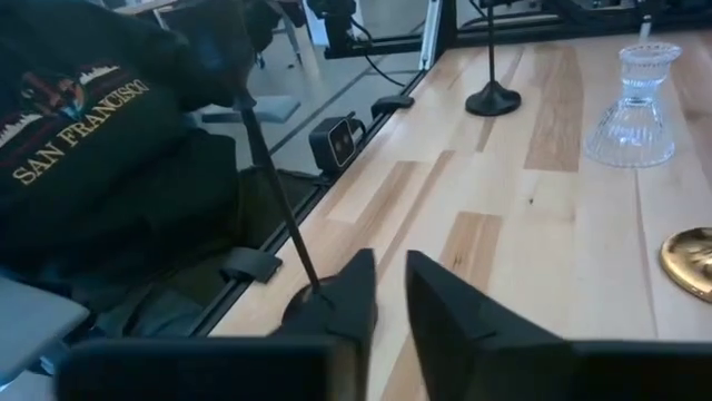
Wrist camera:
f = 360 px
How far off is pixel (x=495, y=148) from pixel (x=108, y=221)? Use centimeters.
I get 54.3 cm.

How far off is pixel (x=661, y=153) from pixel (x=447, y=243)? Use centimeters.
I get 21.5 cm.

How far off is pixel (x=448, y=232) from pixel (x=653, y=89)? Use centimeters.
I get 20.8 cm.

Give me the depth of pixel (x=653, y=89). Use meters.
I'd estimate 0.298 m.

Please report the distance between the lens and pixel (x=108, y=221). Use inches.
About 20.9 in.

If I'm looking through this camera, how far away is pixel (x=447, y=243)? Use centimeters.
Maybe 29.2 cm.

